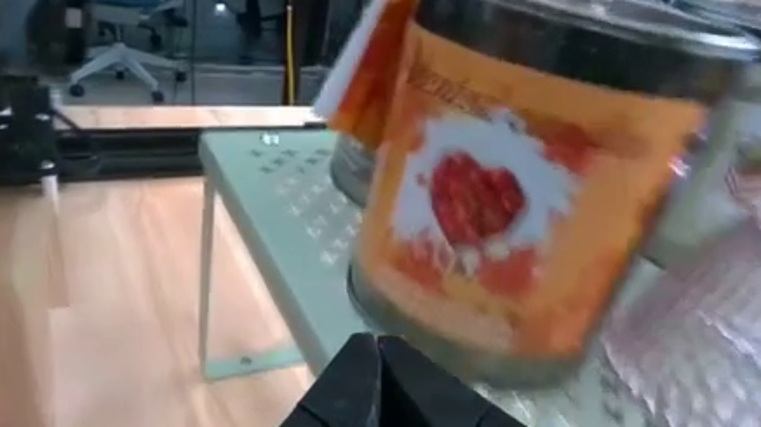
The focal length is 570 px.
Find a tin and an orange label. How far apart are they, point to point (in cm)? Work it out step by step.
Tin: at (566, 81), depth ≈ 10.1 cm
Orange label: at (526, 154), depth ≈ 11.0 cm
Gap in the image plane ≈ 1.2 cm
Depth gap = 11.0 - 10.1 = 0.9 cm
Total distance = √(gap in the image plane² + depth gap²) = √(1.2² + 0.9²) = 1.5 cm
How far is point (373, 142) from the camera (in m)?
0.158
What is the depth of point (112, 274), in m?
0.398
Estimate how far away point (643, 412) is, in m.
0.146
